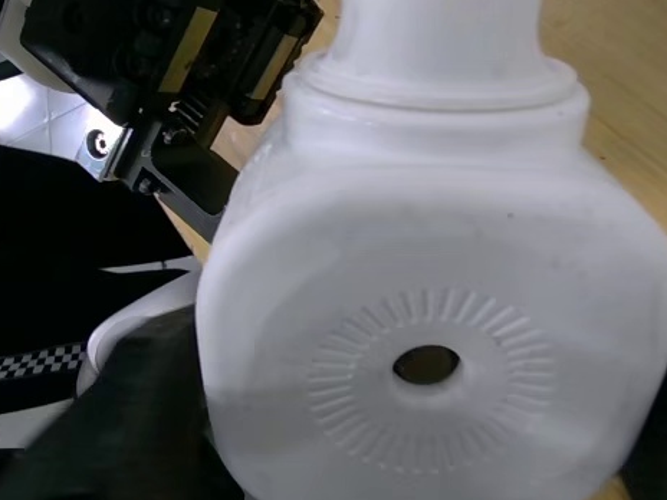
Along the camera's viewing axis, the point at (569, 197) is 61 millimeters out.
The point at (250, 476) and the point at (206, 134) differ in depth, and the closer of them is the point at (250, 476).
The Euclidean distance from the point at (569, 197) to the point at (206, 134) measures 97 millimeters.
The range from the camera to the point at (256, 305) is 67 millimeters.
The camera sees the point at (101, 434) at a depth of 63 millimeters.
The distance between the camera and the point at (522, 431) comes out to 76 millimeters.
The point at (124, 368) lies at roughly 74 millimeters from the camera.
